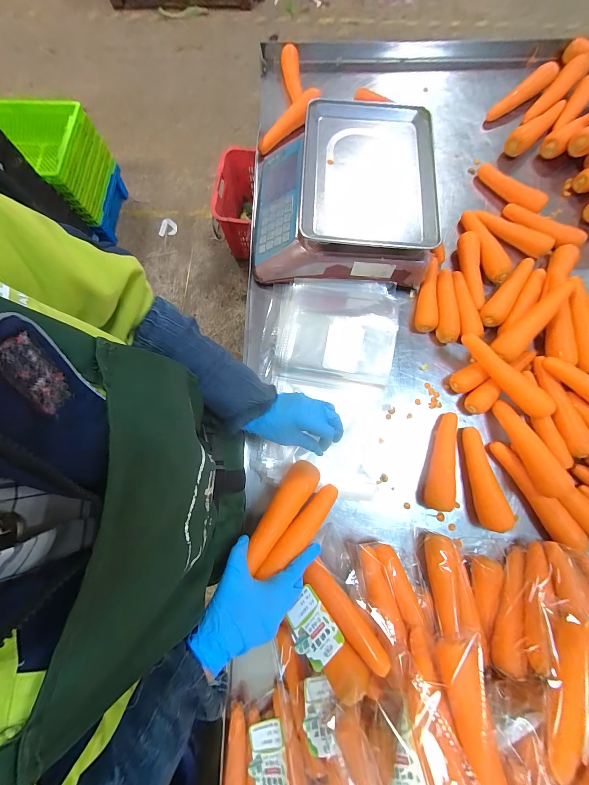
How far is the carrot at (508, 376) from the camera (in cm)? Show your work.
Edges: (461, 339), (552, 414)
Actual span ≈ 20.4 cm
Span in the image = sqrt((552 - 461)^2 + (414 - 339)^2) = 118 px
Focal length ≈ 290 px
Distance = focal length * actual span / span in the image = 290 * 20.4 / 118 = 50.1 cm
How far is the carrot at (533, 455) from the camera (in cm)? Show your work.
Edges: (492, 408), (563, 495)
Actual span ≈ 18.7 cm
Span in the image = sqrt((563 - 492)^2 + (495 - 408)^2) = 112 px
Distance = focal length * actual span / span in the image = 290 * 18.7 / 112 = 48.4 cm
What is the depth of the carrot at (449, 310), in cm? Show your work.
Edges: (450, 270), (447, 344)
Actual span ≈ 14.2 cm
Span in the image = sqrt((450 - 447)^2 + (344 - 270)^2) = 74 px
Distance = focal length * actual span / span in the image = 290 * 14.2 / 74 = 55.6 cm
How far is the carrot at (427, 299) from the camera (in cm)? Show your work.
Edges: (431, 256), (431, 332)
Actual span ≈ 15.0 cm
Span in the image = 332 - 256 = 76 px
Distance = focal length * actual span / span in the image = 290 * 15.0 / 76 = 57.2 cm
